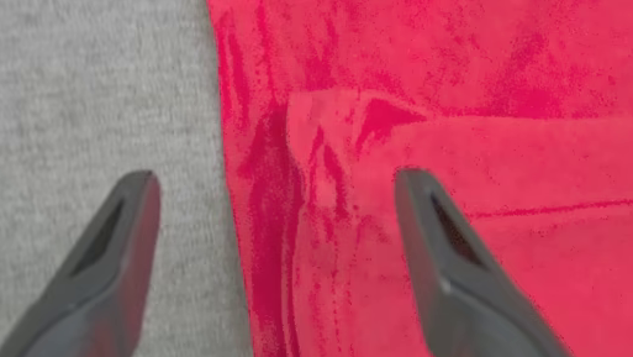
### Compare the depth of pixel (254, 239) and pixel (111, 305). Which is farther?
pixel (254, 239)

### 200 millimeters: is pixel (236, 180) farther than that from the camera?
no

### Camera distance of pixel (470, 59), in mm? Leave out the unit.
173

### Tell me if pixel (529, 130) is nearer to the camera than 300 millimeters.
yes

